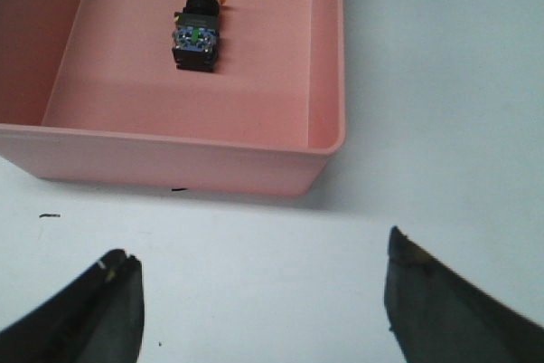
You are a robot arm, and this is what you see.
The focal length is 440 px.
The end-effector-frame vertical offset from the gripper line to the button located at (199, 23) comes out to 1.7 inches up.
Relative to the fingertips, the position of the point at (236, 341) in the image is lower.
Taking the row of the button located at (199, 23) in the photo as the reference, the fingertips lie below it.
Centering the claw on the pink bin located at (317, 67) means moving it 1.9 inches right and 0.4 inches up.
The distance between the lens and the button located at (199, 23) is 14.9 inches.
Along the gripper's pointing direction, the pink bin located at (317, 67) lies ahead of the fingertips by 10.5 inches.
